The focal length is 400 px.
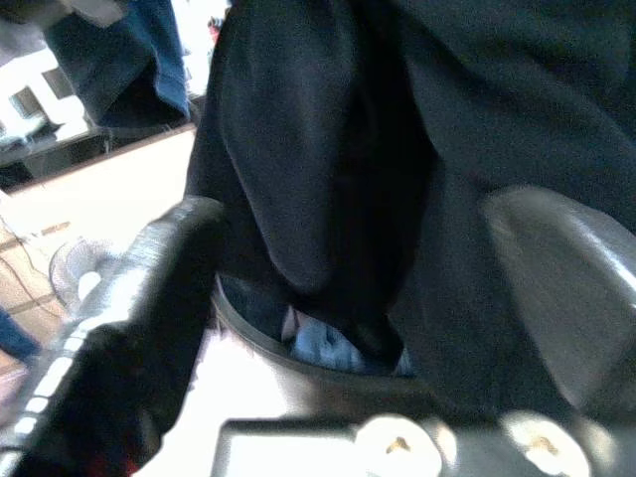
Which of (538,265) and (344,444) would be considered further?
(538,265)

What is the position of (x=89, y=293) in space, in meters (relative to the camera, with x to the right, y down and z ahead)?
(-0.036, 0.010, 0.063)

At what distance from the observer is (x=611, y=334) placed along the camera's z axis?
0.06 metres

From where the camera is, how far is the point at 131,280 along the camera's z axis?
0.205 ft

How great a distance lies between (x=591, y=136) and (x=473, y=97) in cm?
3.1

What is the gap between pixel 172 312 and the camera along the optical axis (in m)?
0.07

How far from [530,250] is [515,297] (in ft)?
0.04

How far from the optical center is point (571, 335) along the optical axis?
0.237 ft

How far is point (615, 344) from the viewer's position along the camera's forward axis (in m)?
0.06

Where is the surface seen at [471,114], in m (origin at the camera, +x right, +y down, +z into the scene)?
(0.042, -0.032, 0.108)

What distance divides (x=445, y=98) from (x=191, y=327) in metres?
0.09

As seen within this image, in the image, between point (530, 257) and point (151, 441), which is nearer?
point (151, 441)

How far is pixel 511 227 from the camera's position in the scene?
3.52 inches

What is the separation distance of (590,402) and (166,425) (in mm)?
71

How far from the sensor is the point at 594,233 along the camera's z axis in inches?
2.73

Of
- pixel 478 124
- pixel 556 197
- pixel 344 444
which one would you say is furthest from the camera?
pixel 478 124

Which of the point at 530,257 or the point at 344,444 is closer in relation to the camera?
the point at 344,444

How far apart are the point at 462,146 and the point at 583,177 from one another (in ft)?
0.10

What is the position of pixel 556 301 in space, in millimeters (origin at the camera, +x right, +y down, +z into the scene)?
(47, 13, 77)

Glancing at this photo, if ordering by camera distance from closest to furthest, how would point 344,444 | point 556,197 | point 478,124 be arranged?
point 344,444 → point 556,197 → point 478,124

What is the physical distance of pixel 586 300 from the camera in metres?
0.07

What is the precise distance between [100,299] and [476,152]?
9.8 centimetres

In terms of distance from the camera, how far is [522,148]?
10.4 cm
